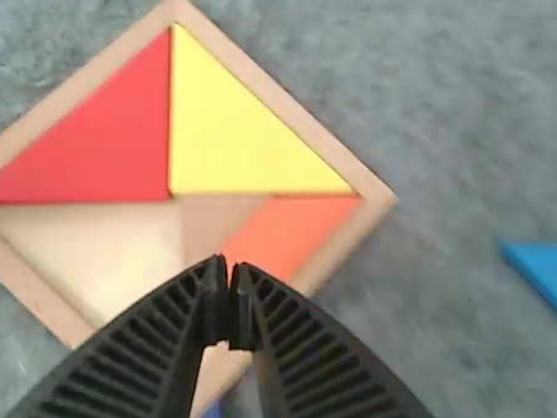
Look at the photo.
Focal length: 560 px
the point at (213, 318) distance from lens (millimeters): 115
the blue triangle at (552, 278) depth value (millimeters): 222
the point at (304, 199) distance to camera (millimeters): 209
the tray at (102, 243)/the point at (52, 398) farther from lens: tray at (102, 243)
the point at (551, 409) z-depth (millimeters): 222
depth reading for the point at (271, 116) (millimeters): 213
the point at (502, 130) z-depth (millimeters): 237
